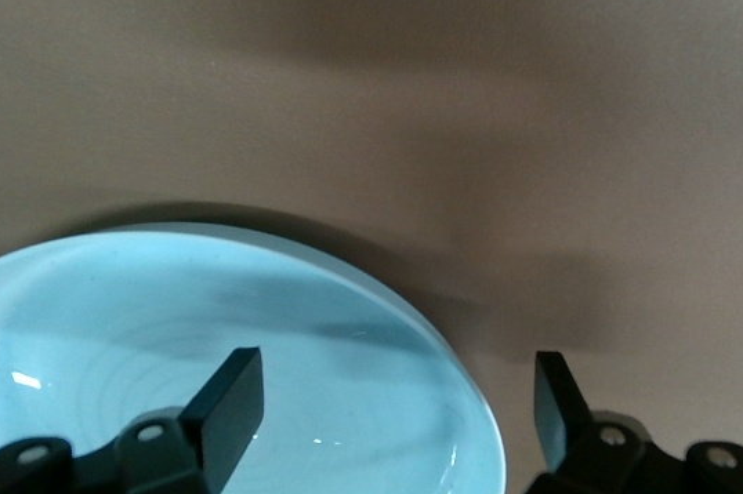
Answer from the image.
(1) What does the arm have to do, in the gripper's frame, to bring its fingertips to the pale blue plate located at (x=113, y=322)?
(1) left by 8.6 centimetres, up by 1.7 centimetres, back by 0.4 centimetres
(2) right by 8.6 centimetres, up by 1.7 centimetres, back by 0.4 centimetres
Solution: 1
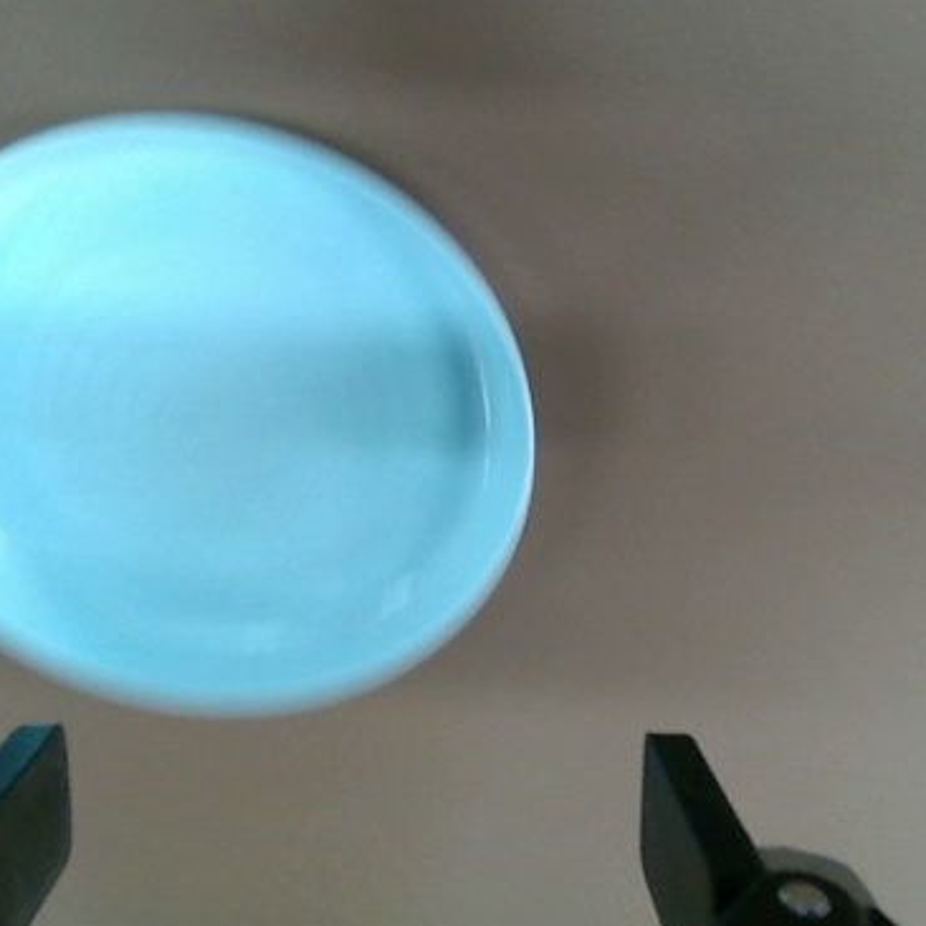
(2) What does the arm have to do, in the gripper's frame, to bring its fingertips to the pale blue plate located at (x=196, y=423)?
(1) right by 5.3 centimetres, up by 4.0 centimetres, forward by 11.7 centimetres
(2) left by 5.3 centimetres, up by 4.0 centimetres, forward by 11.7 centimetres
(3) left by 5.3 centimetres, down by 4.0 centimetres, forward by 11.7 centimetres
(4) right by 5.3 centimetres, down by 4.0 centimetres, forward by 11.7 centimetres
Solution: 2
